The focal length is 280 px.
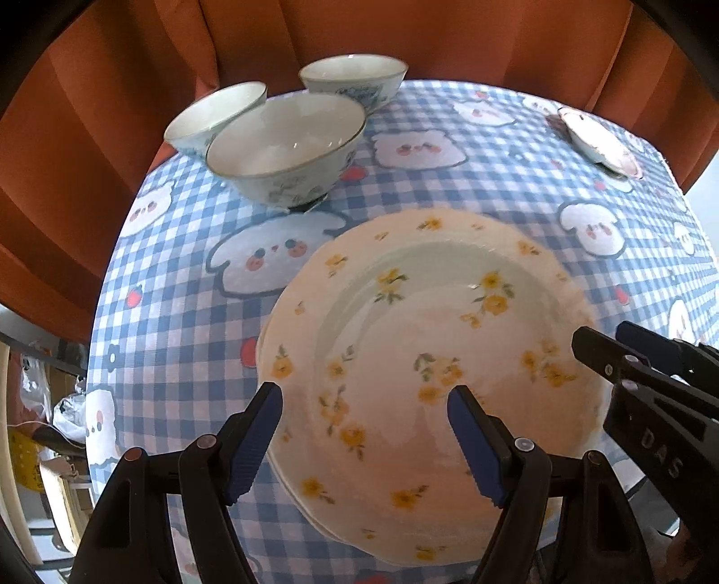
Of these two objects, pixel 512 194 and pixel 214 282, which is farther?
pixel 512 194

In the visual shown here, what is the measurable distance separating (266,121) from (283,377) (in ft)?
0.716

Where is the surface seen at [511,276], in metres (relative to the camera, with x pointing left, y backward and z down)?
(-0.081, -0.135, -0.020)

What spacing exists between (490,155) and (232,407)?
344 mm

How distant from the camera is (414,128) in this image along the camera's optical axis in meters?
0.269

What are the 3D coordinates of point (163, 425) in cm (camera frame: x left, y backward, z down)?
(15.3, -15.9, 8.5)

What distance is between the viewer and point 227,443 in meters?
0.070

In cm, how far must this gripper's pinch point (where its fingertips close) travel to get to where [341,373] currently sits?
1.3

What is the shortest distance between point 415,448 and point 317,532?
93 mm

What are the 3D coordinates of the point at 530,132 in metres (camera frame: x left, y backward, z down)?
(-0.238, -0.277, -0.259)

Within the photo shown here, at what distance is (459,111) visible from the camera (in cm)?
28.9

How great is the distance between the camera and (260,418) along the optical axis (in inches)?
3.42

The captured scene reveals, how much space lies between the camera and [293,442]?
0.388ft

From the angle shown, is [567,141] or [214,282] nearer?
[214,282]

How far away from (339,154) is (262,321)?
124 millimetres

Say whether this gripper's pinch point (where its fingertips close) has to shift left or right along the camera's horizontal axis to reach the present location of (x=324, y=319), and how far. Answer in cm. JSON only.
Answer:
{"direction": "left", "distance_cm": 1.9}

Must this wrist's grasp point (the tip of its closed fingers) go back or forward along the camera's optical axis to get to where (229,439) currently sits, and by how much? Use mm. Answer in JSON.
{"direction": "back", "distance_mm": 59}

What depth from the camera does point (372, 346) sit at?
0.478ft

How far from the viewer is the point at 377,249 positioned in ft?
0.506

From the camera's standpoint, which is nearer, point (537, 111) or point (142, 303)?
point (142, 303)

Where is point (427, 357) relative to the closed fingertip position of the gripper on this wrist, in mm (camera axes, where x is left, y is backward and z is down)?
(-36, -18, -11)

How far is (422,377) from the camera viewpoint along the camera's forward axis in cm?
14.8

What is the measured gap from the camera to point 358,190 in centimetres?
22.9

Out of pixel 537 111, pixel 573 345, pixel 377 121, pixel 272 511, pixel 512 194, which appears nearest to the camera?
pixel 573 345

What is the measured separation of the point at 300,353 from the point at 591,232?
30.2 cm

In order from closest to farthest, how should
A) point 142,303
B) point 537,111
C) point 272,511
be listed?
point 272,511
point 142,303
point 537,111

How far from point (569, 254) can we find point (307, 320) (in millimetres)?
235
